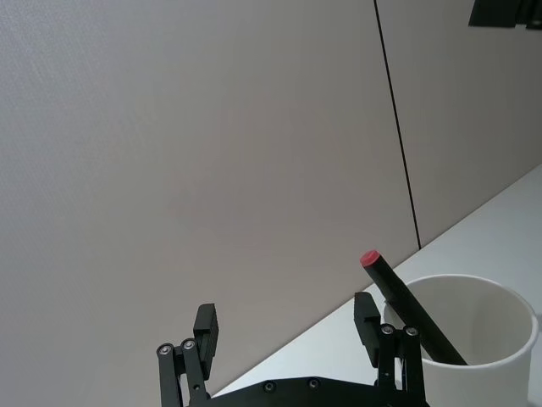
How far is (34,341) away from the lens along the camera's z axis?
10.40 inches

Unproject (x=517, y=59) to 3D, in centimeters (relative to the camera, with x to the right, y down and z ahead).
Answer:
(42.4, -24.0, 57.1)

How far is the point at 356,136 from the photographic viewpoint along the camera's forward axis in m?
0.410

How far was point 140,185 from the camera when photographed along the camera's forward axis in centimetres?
29.2

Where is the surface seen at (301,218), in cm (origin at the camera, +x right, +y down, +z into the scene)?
(3.4, 2.3, 38.3)

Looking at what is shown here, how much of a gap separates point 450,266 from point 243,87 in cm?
35.6

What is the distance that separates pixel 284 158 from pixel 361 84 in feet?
0.458

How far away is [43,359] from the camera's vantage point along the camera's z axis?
269mm

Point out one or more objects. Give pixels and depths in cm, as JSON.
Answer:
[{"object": "pen holder", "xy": [474, 339], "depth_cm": 25.2}, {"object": "red cap", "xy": [370, 258], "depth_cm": 23.2}]

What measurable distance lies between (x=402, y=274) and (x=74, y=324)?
0.389m

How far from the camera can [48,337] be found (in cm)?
26.9

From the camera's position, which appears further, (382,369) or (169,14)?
(169,14)

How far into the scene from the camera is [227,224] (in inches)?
13.33

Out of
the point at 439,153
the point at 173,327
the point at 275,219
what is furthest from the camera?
the point at 439,153

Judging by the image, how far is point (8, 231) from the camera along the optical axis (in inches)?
9.76

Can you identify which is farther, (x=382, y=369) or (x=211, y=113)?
(x=211, y=113)

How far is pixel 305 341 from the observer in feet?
1.299

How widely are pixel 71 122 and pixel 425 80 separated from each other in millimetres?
433
